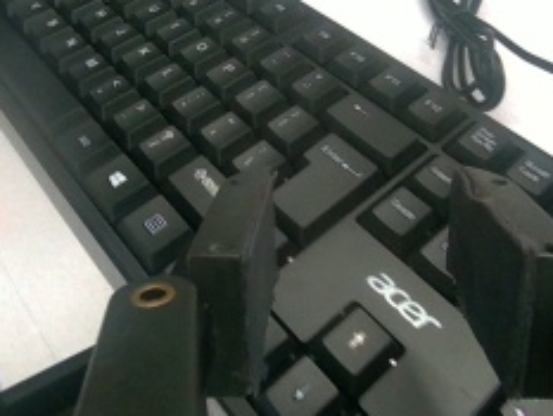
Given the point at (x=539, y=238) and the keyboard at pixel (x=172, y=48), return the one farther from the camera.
the keyboard at pixel (x=172, y=48)
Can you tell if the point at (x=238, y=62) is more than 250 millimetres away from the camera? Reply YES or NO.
NO
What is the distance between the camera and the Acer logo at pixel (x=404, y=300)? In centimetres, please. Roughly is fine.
about 14 centimetres
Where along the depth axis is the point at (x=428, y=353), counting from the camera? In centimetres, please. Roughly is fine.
about 13 centimetres
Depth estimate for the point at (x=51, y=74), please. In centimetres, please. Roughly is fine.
about 21 centimetres
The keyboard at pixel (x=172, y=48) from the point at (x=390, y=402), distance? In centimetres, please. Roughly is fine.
about 16 centimetres
